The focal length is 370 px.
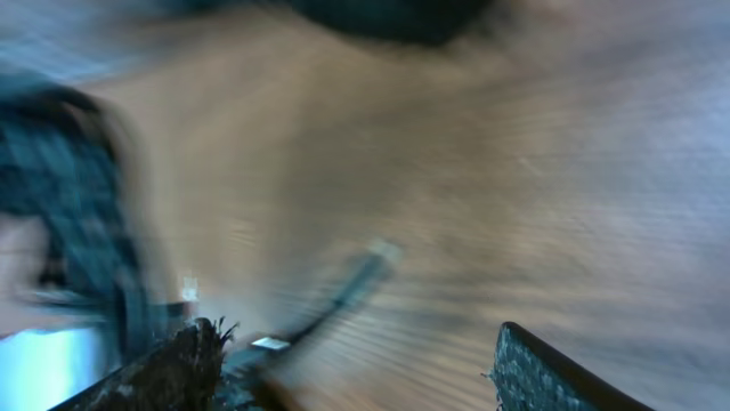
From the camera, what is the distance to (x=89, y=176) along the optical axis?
13.9 centimetres

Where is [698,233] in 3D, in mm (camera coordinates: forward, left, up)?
(118, -108, -10)

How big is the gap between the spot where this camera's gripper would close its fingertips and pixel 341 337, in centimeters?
22.7

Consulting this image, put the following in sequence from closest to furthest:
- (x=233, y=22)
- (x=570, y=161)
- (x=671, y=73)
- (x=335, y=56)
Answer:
(x=671, y=73)
(x=570, y=161)
(x=335, y=56)
(x=233, y=22)

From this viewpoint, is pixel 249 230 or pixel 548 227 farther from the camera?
pixel 249 230

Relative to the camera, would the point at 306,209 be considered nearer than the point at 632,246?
No

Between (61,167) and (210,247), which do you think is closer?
(61,167)

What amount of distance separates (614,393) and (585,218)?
3.92 inches

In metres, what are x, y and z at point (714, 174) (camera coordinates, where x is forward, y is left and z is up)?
(0.114, -0.109, 0.009)

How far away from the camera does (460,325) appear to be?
0.661ft

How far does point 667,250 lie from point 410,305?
141 mm

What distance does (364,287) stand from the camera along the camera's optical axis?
276 mm

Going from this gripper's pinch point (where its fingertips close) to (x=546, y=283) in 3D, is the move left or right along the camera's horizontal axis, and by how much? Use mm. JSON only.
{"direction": "right", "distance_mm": 81}

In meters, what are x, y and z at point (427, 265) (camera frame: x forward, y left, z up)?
(0.219, -0.039, -0.037)

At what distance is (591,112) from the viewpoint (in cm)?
14.1

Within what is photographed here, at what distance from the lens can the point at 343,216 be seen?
0.958 feet

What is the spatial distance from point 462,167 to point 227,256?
486 mm

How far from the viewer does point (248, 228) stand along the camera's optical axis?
0.490 metres

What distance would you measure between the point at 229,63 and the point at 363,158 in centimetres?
35.3

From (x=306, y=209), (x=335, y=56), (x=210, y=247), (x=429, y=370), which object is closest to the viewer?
(x=429, y=370)

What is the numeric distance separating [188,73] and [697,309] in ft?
2.729

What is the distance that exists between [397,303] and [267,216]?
234 millimetres

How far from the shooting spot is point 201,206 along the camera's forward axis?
0.722 metres

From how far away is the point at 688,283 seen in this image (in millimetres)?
120

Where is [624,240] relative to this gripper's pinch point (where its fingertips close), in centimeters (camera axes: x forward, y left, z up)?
(4.0, -9.6, 2.1)

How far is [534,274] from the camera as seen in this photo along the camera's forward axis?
0.540 feet

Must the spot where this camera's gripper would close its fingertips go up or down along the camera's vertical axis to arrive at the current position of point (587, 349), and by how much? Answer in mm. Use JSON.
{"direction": "down", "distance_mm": 24}
